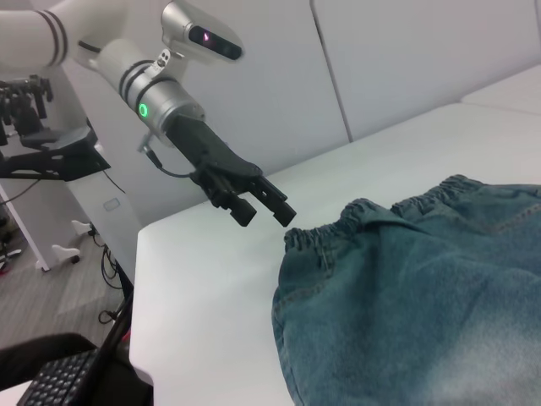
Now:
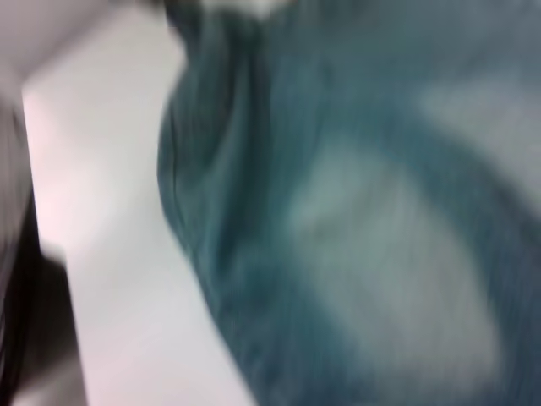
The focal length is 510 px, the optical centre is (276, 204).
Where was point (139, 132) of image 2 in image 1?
[255, 246]
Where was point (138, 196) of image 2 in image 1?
[246, 306]
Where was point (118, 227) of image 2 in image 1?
[221, 333]
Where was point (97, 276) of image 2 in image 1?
[190, 379]
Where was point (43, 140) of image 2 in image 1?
[156, 239]
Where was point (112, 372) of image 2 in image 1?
out of view
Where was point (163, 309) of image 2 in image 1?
out of view
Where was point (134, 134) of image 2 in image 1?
[250, 247]
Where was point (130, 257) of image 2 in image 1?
[230, 367]
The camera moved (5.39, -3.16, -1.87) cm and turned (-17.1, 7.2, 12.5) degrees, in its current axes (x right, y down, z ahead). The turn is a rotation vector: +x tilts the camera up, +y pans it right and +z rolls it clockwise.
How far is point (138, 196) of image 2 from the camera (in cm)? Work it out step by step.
In image 1: (246, 306)
Lens distortion: small
With the camera's turn undone = (246, 306) rotated by (17.1, -7.2, -12.5) degrees = (188, 165)
Disparity in x = 188 - 138 = 50 px
Pixels from centre = 188 - 276 = -88 px
Depth = (focal length * move right - pixels from centre * move ahead) / disparity = (510 * 5.39 - (-88) * (-1.87)) / 50 = (2748.9 - 164.56) / 50 = 2584.34 / 50 = 51.7 cm
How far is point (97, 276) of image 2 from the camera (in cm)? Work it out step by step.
In image 1: (190, 379)
Lens distortion: small
With the camera's turn undone = (190, 379) rotated by (17.1, -7.2, -12.5) degrees = (152, 244)
Disparity in x = 152 - 97 = 55 px
Pixels from centre = 152 - 276 = -124 px
Depth = (focal length * move right - pixels from centre * move ahead) / disparity = (510 * 5.39 - (-124) * (-1.87)) / 55 = (2748.9 - 231.88) / 55 = 2517.02 / 55 = 45.8 cm
